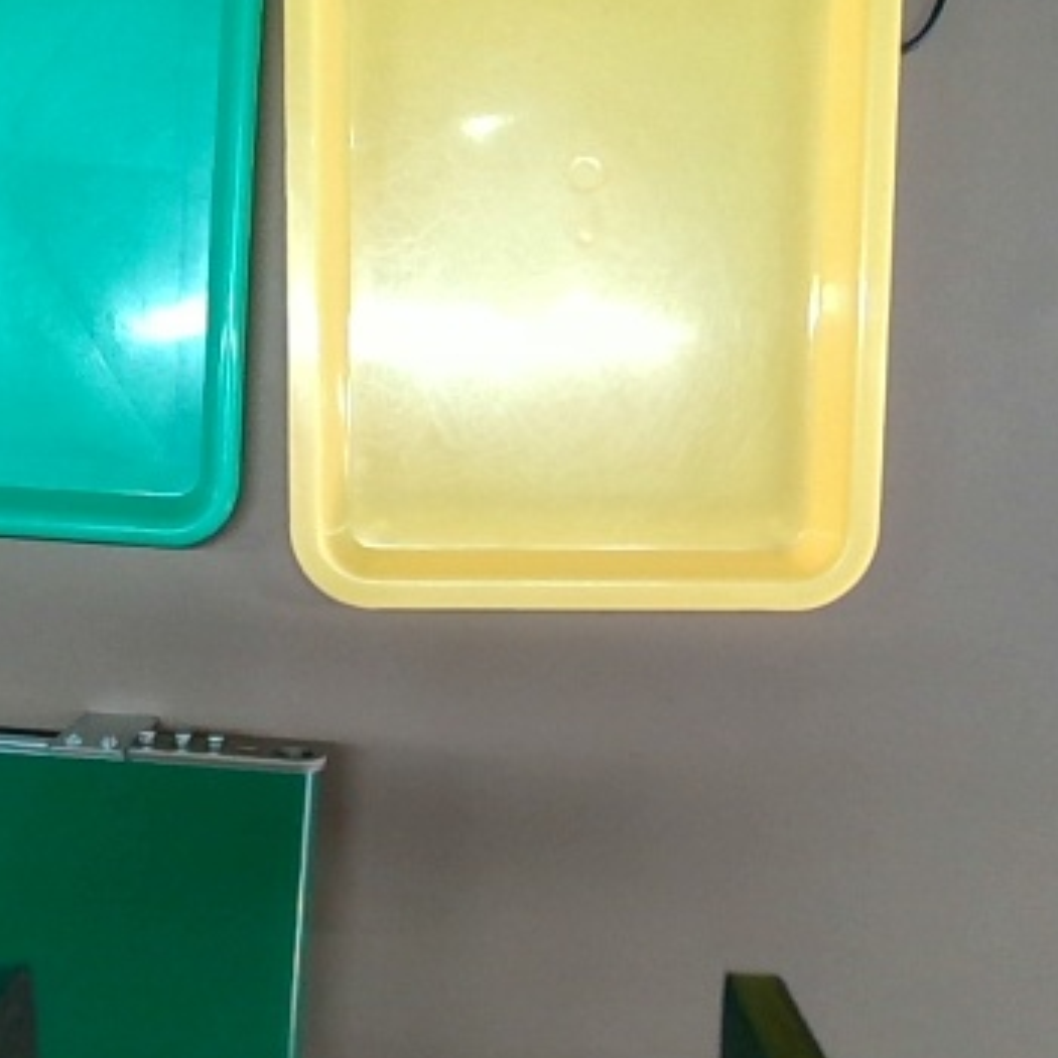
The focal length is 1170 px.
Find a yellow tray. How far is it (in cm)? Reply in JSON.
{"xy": [590, 74], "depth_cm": 52.8}
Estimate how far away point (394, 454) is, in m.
0.545
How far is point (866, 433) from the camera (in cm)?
52.5
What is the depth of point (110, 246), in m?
0.532
